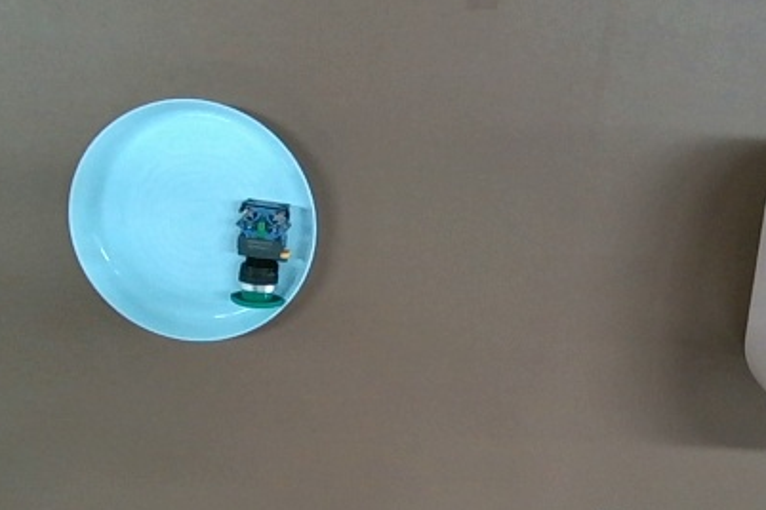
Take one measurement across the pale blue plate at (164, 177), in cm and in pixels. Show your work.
True size ≈ 18.4 cm
Edges: (193, 99), (193, 339)
Size in pixels = 339 - 99 = 240 px
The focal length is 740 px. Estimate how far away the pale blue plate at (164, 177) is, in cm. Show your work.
Distance from the camera = focal length * true size / size in pixels = 740 * 18.4 / 240 = 56.7 cm
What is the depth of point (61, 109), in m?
0.551
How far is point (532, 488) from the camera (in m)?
0.624
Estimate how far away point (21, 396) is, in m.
0.603
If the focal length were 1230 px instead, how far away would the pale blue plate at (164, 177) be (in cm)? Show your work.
Distance from the camera = focal length * true size / size in pixels = 1230 * 18.4 / 240 = 94.3 cm
